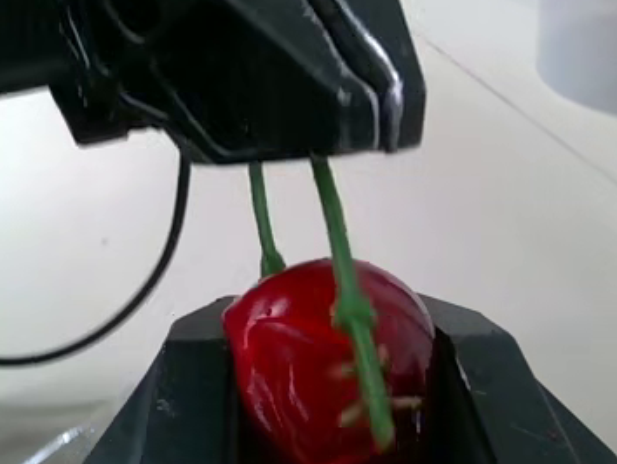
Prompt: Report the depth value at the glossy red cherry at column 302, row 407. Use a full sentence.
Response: In this image, the depth of the glossy red cherry at column 302, row 407 is roughly 0.068 meters.

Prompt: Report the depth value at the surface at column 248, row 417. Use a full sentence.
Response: In this image, the depth of the surface at column 248, row 417 is roughly 0.070 meters.

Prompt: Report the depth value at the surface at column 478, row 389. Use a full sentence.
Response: In this image, the depth of the surface at column 478, row 389 is roughly 0.068 meters.

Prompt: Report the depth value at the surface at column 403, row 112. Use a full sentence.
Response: In this image, the depth of the surface at column 403, row 112 is roughly 0.061 meters.

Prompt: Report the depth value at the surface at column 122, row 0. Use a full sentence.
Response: In this image, the depth of the surface at column 122, row 0 is roughly 0.083 meters.

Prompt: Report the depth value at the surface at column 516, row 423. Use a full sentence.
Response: In this image, the depth of the surface at column 516, row 423 is roughly 0.065 meters.

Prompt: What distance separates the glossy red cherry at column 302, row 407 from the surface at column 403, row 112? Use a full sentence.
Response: The direct distance between the glossy red cherry at column 302, row 407 and the surface at column 403, row 112 works out to 0.030 meters.

